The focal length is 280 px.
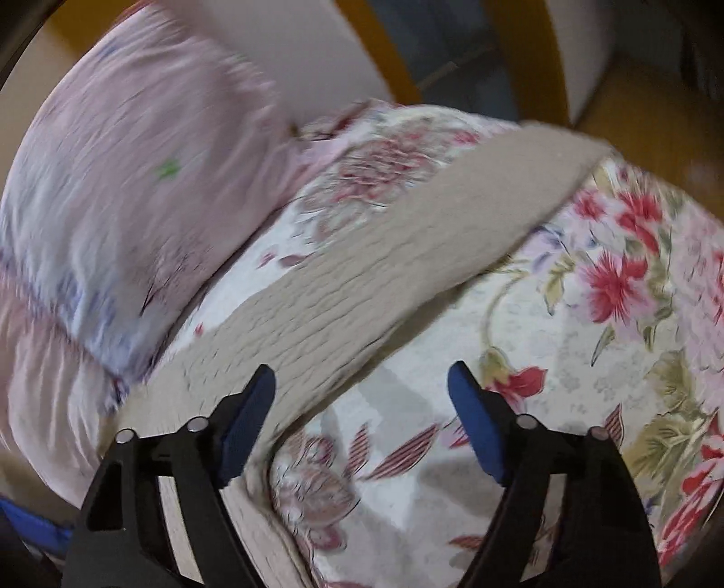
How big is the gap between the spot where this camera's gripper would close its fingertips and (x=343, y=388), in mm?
35

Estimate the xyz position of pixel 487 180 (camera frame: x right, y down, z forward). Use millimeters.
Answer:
(91, -82, 174)

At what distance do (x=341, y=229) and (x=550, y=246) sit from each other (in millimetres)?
164

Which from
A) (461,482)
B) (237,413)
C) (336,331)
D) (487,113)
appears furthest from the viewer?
(487,113)

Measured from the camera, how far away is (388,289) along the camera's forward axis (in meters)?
0.168

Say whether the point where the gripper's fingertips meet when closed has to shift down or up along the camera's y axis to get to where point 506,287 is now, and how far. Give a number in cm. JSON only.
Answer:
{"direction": "up", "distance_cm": 4.0}

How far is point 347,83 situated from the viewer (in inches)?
15.21

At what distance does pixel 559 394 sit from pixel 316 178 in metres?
0.314

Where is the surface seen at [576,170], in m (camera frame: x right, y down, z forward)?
(0.151, -0.087, 0.137)

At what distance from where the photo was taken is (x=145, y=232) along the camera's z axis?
22.6 centimetres

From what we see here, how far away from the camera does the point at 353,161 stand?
287 millimetres

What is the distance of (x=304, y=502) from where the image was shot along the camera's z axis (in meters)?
0.129

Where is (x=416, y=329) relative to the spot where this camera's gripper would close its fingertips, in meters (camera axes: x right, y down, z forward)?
(0.030, -0.017, 0.025)

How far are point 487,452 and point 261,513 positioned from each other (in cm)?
14.7

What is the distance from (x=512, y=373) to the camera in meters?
0.117

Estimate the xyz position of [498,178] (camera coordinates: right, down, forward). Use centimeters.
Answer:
(9.8, -8.2, 17.0)

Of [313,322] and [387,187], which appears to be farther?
[387,187]

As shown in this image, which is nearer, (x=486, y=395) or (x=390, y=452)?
(x=486, y=395)

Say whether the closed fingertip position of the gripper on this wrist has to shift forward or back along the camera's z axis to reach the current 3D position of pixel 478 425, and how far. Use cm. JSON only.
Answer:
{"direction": "back", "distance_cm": 5.1}

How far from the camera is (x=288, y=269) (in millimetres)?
243

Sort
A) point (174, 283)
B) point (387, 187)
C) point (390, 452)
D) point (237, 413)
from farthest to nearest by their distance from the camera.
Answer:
1. point (174, 283)
2. point (387, 187)
3. point (390, 452)
4. point (237, 413)

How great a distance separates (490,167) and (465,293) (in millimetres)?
105

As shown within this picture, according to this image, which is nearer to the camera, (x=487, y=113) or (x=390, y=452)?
(x=390, y=452)

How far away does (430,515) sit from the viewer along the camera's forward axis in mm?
98

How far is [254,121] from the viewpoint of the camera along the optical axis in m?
0.265

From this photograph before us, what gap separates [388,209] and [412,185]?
3.5cm
